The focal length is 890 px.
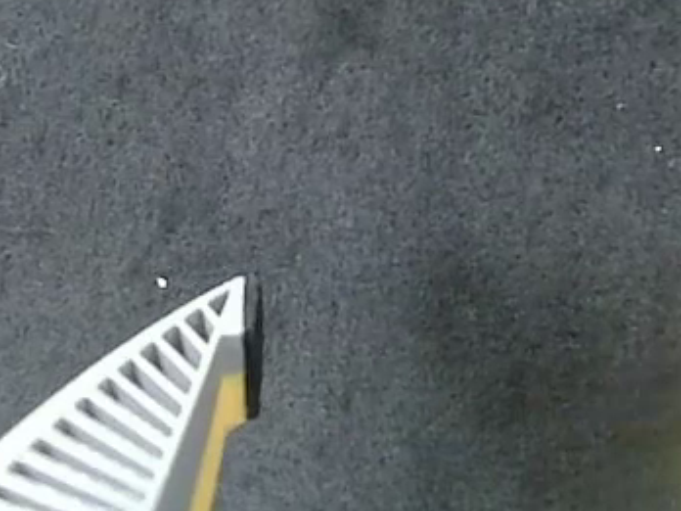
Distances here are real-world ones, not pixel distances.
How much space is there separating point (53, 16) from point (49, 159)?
0.033 metres

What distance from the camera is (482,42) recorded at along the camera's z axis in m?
0.161

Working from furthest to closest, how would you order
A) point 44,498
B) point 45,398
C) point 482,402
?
point 45,398
point 482,402
point 44,498

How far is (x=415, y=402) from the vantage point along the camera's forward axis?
0.511ft

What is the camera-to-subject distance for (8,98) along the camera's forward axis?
19.1 cm

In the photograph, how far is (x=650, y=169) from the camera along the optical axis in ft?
0.491

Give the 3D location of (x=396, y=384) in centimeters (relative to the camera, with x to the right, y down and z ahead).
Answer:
(0.9, 2.2, 15.7)

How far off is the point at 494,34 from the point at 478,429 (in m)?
0.069

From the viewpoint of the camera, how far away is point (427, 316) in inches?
6.19

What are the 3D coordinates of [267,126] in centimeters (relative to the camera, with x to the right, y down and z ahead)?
(-1.4, -2.5, 17.1)

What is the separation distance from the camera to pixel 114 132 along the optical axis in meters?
0.182

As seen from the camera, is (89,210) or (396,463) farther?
(89,210)

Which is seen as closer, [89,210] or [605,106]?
[605,106]

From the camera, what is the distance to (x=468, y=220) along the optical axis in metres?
0.157

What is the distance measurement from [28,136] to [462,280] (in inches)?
3.89

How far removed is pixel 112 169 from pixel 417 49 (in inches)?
2.63

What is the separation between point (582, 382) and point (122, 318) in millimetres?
86

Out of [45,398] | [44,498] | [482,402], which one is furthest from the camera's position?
[45,398]

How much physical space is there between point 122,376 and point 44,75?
10.5cm

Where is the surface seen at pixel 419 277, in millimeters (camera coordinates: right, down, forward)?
(14, 4, 158)

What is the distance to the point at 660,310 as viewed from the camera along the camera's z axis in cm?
14.6

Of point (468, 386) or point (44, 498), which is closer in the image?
point (44, 498)

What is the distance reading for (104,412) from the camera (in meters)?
0.102
